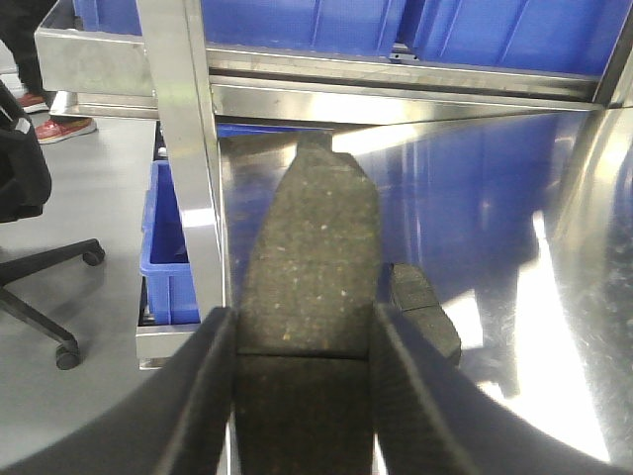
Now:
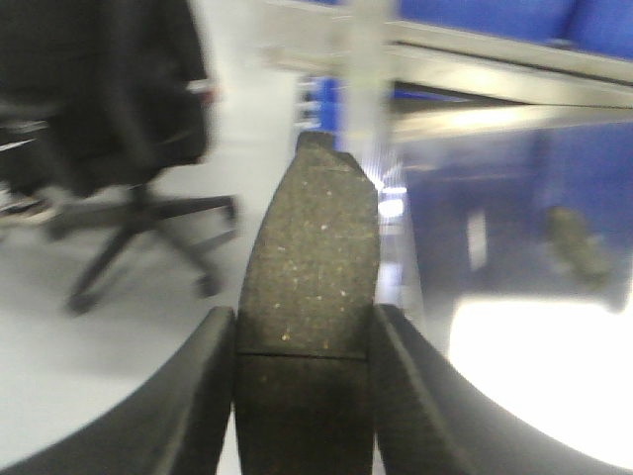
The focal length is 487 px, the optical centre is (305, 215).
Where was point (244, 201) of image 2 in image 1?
[109, 244]
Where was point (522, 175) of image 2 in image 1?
hidden
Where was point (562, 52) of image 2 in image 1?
[400, 66]
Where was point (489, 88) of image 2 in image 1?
[329, 113]
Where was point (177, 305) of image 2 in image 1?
[35, 384]
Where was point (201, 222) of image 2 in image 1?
[59, 275]
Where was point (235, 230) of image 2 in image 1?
[102, 277]
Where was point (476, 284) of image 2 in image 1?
hidden
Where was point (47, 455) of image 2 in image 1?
on the gripper
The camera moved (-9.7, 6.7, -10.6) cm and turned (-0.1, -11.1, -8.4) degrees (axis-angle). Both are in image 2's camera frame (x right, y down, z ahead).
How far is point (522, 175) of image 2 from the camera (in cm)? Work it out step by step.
Same point in image 1: hidden, so can't triangulate
Depth by eye: about 57.7 cm
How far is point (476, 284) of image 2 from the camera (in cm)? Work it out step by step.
Same point in image 1: hidden, so can't triangulate
Depth by eye: about 43.6 cm
